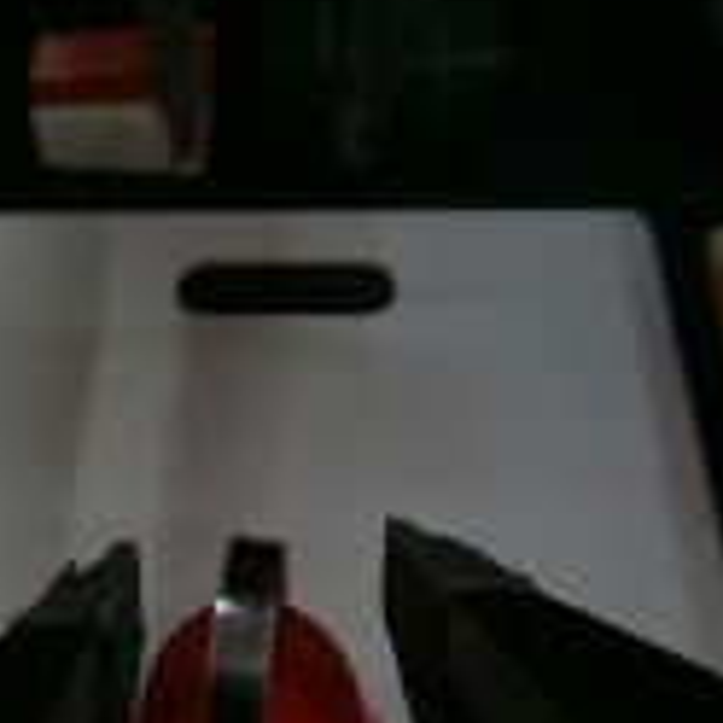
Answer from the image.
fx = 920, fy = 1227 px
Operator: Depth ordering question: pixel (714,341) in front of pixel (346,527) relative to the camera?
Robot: no
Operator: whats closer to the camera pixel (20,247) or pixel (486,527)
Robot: pixel (486,527)
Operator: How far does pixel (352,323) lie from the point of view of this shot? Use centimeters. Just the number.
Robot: 32
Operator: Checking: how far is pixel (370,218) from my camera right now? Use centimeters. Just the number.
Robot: 35
